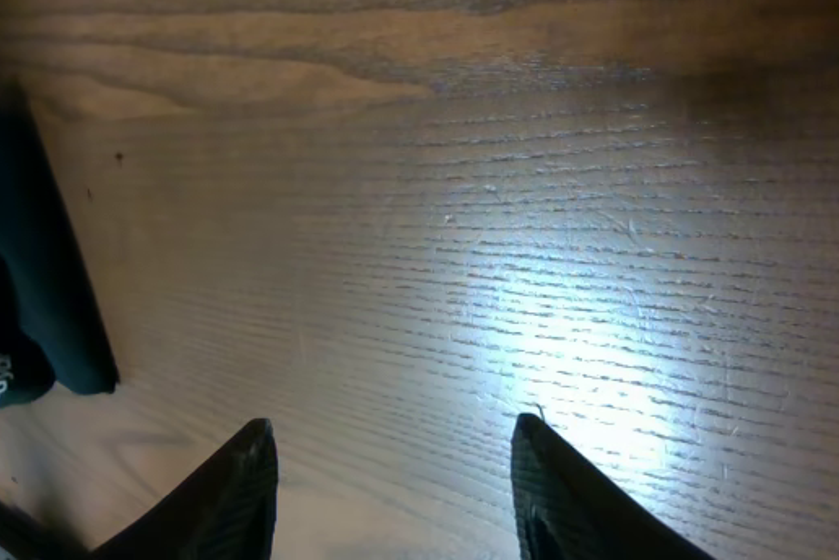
Input: Determine the axial distance between the fingertips and the shirt near [30, 267].
[1] 7.1 cm
[2] 11.3 cm
[3] 18.2 cm
[4] 4.4 cm
Output: 3
Input: Side offset from my fingertips to the shirt near [30, 267]?
[1] left: 19.5 cm
[2] right: 19.5 cm
Output: 1
